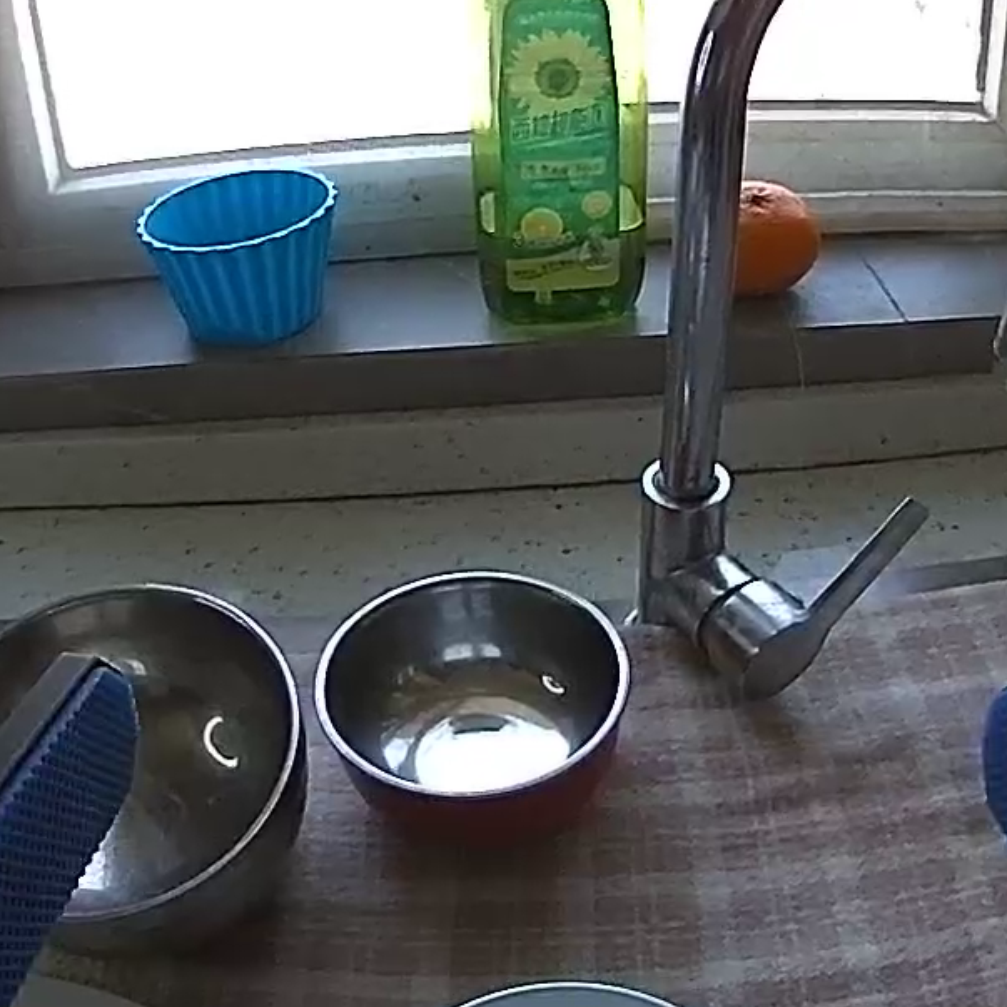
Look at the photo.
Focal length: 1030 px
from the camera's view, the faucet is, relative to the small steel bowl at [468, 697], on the right.
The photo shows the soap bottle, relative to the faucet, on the left.
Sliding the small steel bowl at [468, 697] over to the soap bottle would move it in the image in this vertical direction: up.
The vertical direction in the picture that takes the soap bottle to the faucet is down.
